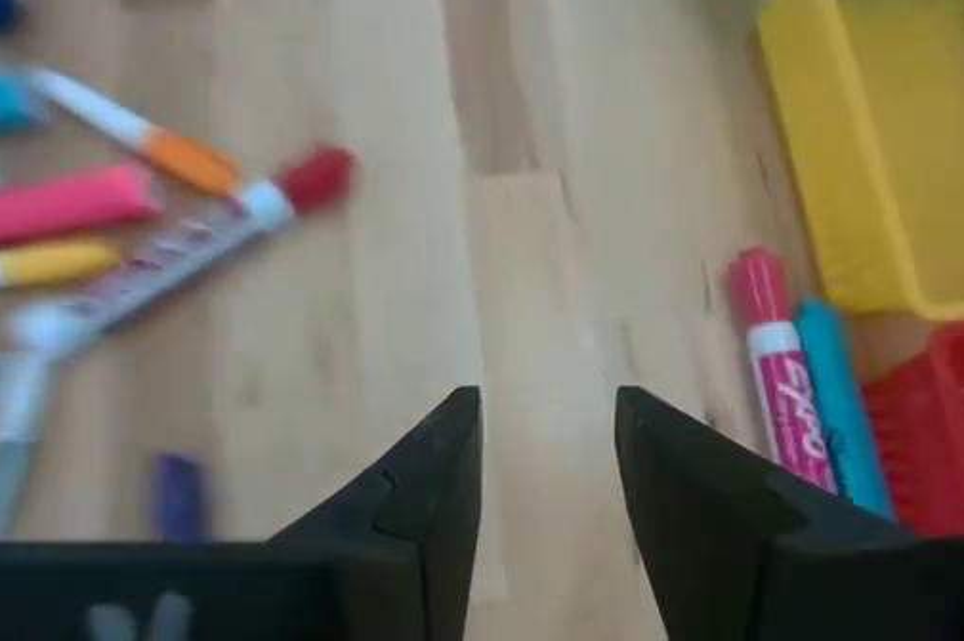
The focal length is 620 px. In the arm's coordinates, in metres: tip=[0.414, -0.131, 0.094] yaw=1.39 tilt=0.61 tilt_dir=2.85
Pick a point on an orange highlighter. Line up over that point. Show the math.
Orange highlighter: pixel (178, 155)
Going straight down, the gripper lands at: (493, 431)
Offset right in the image ≈ -0.116 m
Offset up in the image ≈ 0.097 m
Image right, in the arm's axes = (cos(yaw), sin(yaw)) = (cos(1.39), sin(1.39)) = (0.180, 0.984)
Image up, in the arm's axes = (-sin(yaw), cos(yaw)) = (-0.984, 0.180)
Move = offset right · image right + offset up · image up = -0.116 · (0.180, 0.984) + 0.097 · (-0.984, 0.180) = (-0.116, -0.097) m
Goal = tip + move = (0.414, -0.131) + (-0.116, -0.097) = (0.298, -0.228) m
Distance to move = √((-0.116)² + (-0.097)²) = 0.151 m
Lined up to begin with (within 0.02 m)? 0.151 ≥ 0.02, so no
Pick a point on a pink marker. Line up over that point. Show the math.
Pink marker: pixel (756, 271)
Going straight down, the gripper lands at: (493, 431)
Offset right in the image ≈ 0.092 m
Offset up in the image ≈ 0.054 m
Image right, in the arm's axes = (cos(yaw), sin(yaw)) = (cos(1.39), sin(1.39)) = (0.180, 0.984)
Image up, in the arm's axes = (-sin(yaw), cos(yaw)) = (-0.984, 0.180)
Move = offset right · image right + offset up · image up = 0.092 · (0.180, 0.984) + 0.054 · (-0.984, 0.180) = (-0.037, 0.100) m
Goal = tip + move = (0.414, -0.131) + (-0.037, 0.100) = (0.377, -0.031) m
Distance to move = √((-0.037)² + 0.100²) = 0.107 m
Lined up to begin with (within 0.02 m)? 0.107 ≥ 0.02, so no
